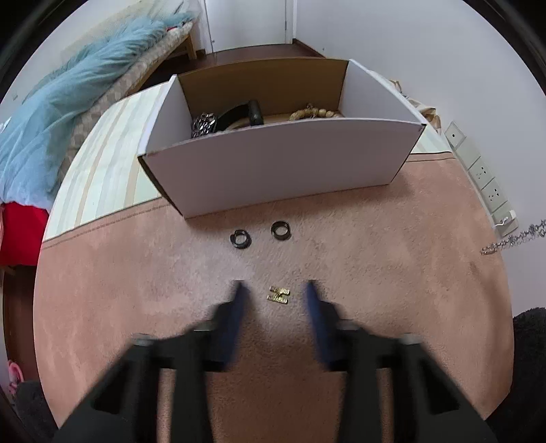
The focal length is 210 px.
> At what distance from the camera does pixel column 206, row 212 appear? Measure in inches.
6
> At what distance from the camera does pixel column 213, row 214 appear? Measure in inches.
6
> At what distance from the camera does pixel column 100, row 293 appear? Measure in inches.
5
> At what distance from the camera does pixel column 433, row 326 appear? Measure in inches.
4
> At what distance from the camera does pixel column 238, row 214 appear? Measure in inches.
6
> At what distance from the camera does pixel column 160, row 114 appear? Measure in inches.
4
